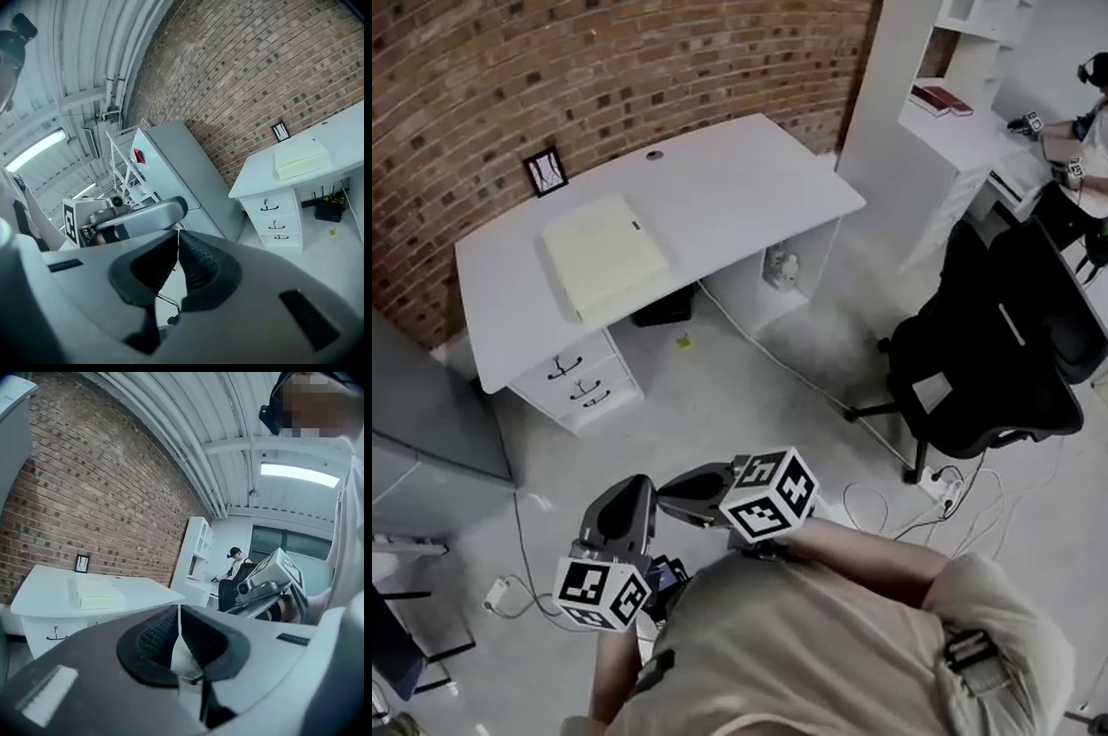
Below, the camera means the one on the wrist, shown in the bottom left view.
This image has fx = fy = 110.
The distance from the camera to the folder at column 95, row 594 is 42 centimetres.
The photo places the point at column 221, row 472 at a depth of 177 centimetres.
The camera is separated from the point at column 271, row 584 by 12 centimetres.
